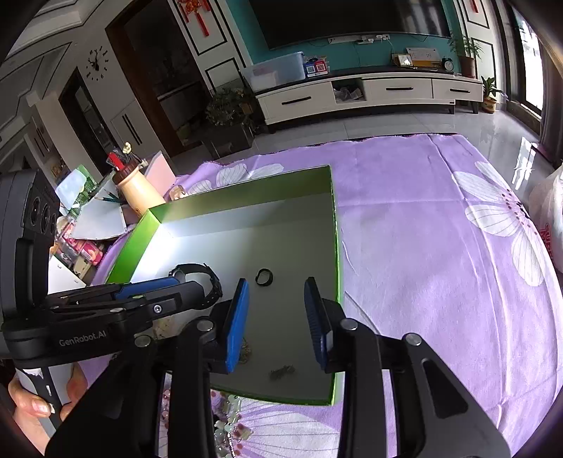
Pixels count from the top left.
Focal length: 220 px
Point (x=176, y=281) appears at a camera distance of 179 mm.
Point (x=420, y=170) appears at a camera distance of 269 mm.
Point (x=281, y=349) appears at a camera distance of 169 mm.
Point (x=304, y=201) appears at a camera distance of 247 mm.
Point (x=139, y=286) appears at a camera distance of 152 mm.
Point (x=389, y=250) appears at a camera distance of 204 mm.
